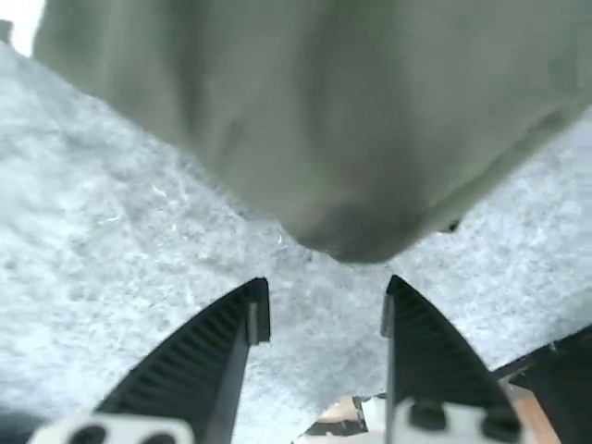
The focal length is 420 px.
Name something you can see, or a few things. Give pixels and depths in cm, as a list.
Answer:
- olive shirt (342,139): 12.6 cm

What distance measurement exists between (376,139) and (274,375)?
0.452ft

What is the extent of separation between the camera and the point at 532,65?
0.12 metres

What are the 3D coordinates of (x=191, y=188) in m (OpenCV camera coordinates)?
(-0.033, -0.011, 0.134)

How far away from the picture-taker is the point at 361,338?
0.20 meters

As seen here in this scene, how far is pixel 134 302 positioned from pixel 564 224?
0.17m

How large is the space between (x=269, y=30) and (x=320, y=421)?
23.5 cm

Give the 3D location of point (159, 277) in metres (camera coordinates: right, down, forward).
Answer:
(-0.052, 0.021, 0.160)

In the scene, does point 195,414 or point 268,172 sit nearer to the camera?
point 195,414

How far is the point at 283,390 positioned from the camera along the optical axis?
0.22 metres

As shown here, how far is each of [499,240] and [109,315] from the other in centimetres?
16.0

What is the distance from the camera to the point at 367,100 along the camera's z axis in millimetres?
120

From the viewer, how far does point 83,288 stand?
0.16 m

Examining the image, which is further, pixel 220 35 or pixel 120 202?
pixel 120 202

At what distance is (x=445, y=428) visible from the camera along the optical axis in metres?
0.07

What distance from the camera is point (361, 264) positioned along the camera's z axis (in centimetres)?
16.3

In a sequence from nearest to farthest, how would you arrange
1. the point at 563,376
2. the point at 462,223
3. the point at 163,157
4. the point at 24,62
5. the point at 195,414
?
1. the point at 195,414
2. the point at 24,62
3. the point at 163,157
4. the point at 462,223
5. the point at 563,376

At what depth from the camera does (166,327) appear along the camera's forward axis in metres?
0.18
